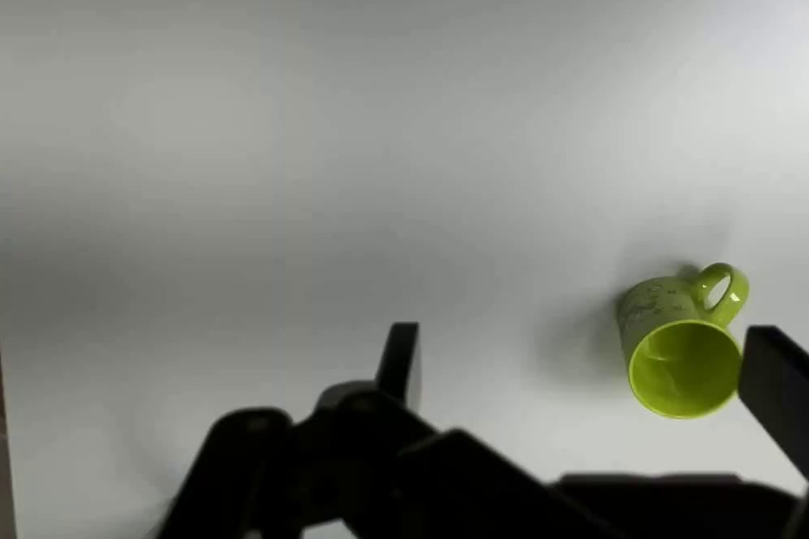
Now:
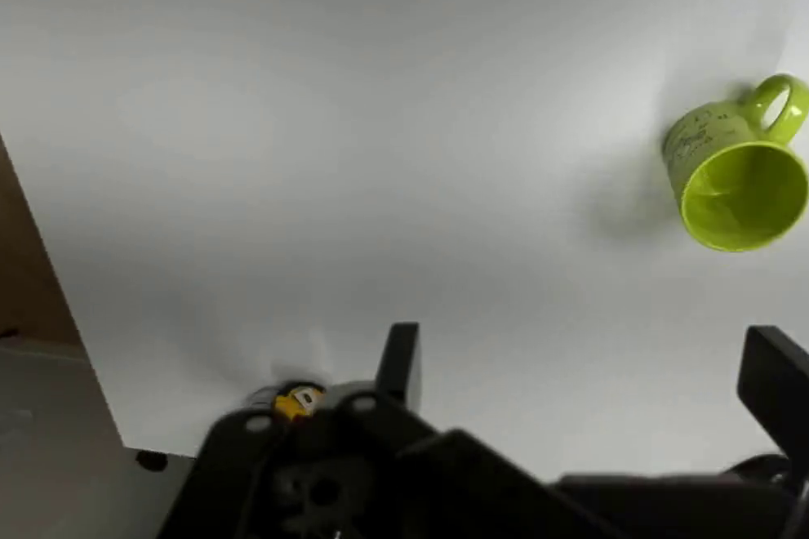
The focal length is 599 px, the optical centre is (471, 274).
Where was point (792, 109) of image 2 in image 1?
[731, 296]
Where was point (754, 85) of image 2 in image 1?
[700, 268]
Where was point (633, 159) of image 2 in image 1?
[590, 315]
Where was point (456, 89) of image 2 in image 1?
[437, 228]
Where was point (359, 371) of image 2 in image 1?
hidden
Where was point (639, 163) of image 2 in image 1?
[595, 319]
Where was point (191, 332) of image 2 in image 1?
[123, 419]
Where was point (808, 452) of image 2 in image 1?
on the gripper
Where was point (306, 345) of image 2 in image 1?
hidden
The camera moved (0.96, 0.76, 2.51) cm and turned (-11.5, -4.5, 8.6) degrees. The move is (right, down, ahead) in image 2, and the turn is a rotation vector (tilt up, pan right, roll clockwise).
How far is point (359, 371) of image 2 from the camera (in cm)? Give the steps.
In image 1: hidden, so can't triangulate
Estimated depth ≈ 69.1 cm
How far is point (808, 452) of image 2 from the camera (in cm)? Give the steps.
In image 1: it moves with the camera, so can't triangulate
Estimated depth ≈ 13.0 cm
